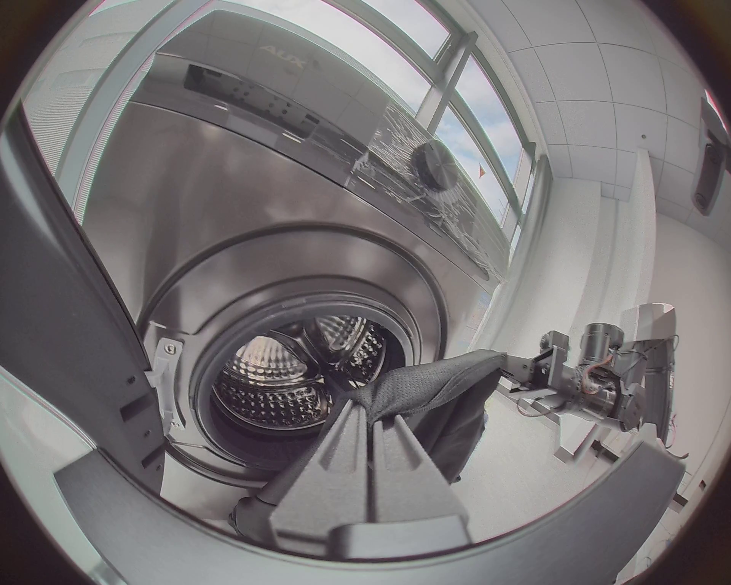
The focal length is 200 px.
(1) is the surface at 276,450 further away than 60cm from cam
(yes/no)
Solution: No
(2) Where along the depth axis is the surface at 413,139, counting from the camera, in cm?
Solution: About 17cm from the camera.
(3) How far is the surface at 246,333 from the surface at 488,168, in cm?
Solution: I'd say 208cm.
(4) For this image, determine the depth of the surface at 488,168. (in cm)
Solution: The camera is 141cm from the surface at 488,168.
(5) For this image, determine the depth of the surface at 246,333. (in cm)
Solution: 16cm or so.
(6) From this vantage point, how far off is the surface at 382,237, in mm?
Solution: I'd estimate 198mm.
